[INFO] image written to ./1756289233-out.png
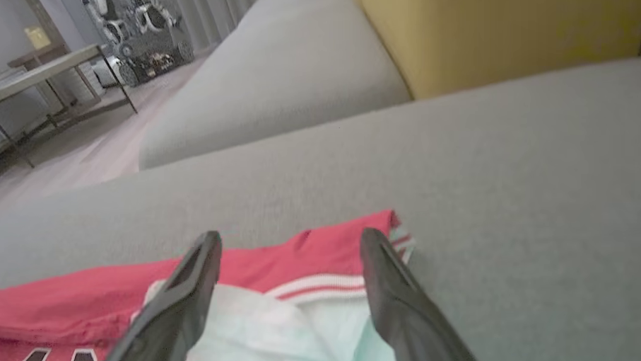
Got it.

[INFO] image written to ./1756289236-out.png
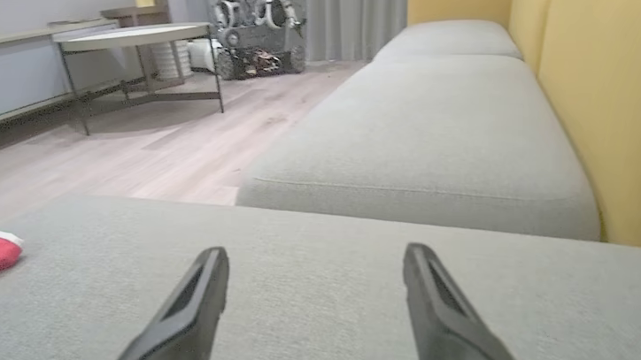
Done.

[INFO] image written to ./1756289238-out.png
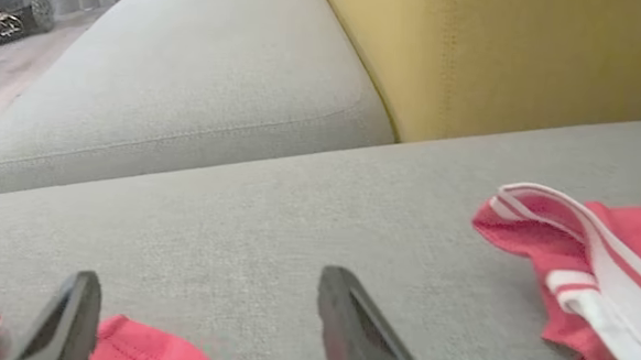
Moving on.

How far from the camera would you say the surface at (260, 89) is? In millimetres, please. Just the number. 693
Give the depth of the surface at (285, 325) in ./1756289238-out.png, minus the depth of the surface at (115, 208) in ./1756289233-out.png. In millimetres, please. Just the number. -127
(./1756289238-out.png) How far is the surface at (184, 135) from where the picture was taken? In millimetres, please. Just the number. 641
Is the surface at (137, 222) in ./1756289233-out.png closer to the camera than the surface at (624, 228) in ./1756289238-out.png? No.
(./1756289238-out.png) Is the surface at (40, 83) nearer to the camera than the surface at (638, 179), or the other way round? surface at (638, 179)
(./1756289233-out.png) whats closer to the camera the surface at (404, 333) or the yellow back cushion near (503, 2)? surface at (404, 333)
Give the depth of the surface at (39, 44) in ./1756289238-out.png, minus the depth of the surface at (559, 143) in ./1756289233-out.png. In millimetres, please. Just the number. 2594
